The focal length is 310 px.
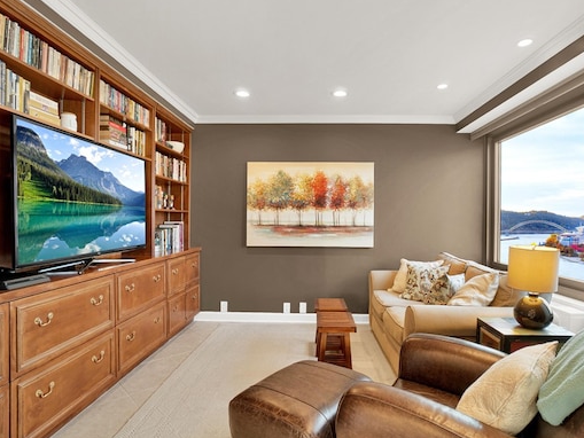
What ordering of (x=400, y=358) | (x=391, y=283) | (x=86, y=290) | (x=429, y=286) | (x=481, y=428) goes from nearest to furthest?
(x=481, y=428)
(x=400, y=358)
(x=86, y=290)
(x=429, y=286)
(x=391, y=283)

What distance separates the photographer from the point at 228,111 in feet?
12.8

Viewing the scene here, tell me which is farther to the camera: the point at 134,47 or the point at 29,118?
the point at 134,47

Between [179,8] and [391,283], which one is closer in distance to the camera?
[179,8]

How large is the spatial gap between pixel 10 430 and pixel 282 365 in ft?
5.86

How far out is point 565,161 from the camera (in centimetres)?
256

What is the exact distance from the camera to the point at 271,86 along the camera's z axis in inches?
121

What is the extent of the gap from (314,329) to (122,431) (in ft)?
7.06

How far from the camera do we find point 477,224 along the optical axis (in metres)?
3.80

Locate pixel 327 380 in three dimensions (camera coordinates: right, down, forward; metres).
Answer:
(0.19, 0.83, 1.62)

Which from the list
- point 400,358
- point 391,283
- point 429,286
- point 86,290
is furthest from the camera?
point 391,283

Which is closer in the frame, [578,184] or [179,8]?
[179,8]

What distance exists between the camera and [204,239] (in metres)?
4.18

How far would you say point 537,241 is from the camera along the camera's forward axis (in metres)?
2.92

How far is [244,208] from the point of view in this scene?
4.12 m

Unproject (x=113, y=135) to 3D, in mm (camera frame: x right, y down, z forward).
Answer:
(-1473, -694, 2702)

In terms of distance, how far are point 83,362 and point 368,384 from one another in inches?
75.9

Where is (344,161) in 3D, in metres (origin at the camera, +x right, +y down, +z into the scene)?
(0.70, -0.75, 3.97)

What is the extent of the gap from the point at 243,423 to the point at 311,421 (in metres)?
0.33

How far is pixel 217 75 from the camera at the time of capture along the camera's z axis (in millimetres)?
2859

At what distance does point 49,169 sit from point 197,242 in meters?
2.26

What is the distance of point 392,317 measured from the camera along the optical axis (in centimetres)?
266

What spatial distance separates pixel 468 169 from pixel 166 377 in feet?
13.1
